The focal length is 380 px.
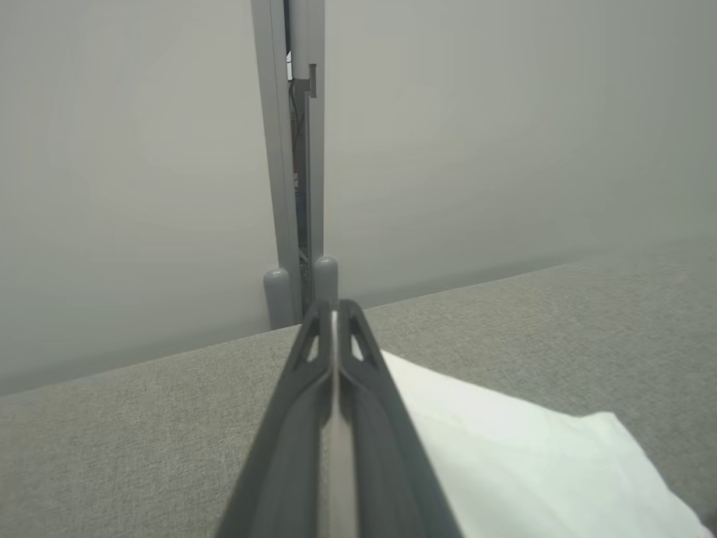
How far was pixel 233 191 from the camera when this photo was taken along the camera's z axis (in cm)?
44.6

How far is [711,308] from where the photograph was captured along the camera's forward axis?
0.338 metres

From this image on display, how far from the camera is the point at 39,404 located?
229 millimetres

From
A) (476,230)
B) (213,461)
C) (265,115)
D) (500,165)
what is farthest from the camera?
(476,230)

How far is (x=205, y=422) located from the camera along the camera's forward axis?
22.1 cm

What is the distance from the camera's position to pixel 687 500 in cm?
19.4

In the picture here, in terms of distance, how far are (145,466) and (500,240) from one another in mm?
597

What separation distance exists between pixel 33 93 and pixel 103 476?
340 millimetres

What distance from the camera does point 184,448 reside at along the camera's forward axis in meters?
0.205

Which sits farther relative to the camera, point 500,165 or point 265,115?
point 500,165

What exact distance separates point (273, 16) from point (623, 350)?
42.2 cm

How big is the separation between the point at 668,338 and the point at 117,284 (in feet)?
1.853

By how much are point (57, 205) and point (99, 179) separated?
5.4 cm

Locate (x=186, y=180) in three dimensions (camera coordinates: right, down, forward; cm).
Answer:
(-19.1, -9.8, 41.9)

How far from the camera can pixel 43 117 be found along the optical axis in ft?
1.108

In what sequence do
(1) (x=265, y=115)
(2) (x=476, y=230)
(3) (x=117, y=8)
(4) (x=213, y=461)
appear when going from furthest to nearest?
(2) (x=476, y=230)
(1) (x=265, y=115)
(3) (x=117, y=8)
(4) (x=213, y=461)

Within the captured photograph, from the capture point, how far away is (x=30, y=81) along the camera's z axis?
321 millimetres

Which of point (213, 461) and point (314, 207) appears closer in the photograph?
point (213, 461)

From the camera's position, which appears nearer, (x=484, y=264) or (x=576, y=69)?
(x=576, y=69)

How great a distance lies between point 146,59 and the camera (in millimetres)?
345

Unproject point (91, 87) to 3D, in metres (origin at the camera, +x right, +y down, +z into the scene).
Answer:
(-0.245, -0.167, 0.340)

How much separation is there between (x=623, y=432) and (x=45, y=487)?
324 mm

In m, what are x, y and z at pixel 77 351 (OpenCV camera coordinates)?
(-0.372, 0.109, 0.479)
